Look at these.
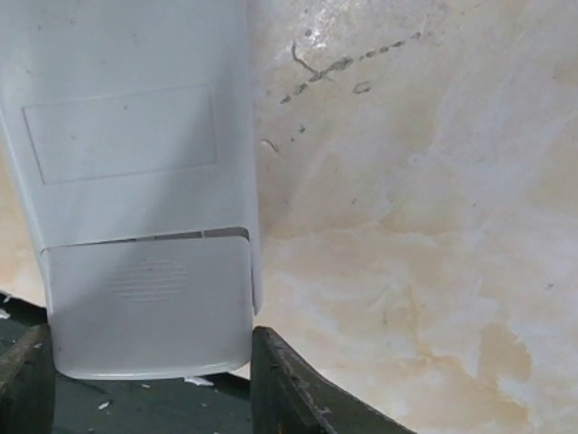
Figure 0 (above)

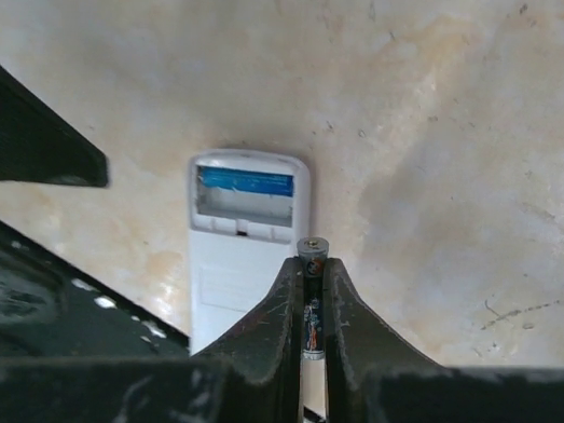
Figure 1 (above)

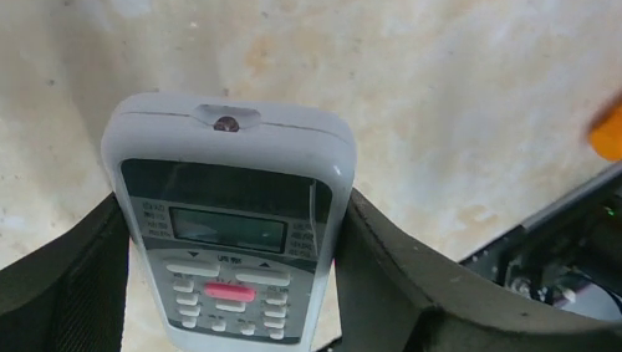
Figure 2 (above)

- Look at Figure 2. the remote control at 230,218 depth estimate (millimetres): 125
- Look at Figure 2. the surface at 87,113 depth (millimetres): 170
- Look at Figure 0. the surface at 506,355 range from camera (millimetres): 199
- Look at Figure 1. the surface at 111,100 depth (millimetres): 230
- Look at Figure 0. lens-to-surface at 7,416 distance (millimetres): 82
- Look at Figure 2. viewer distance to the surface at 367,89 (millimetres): 243
